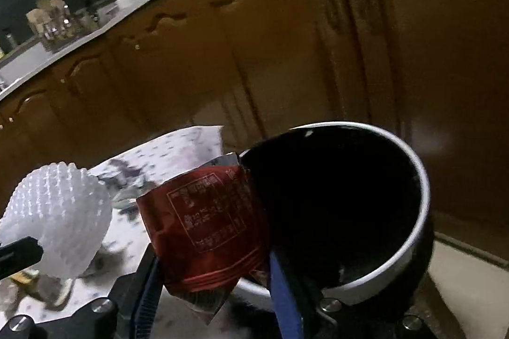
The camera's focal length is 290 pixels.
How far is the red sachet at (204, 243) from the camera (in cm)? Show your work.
Real span ~ 4.5 cm
Edges: (159, 261), (266, 219)
Apparent span = sqrt((266 - 159)**2 + (261 - 219)**2) = 115 px
Depth = focal length * real span / apparent span = 290 * 4.5 / 115 = 11.3 cm
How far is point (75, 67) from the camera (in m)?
1.340
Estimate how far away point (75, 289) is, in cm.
27.9
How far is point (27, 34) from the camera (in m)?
1.553
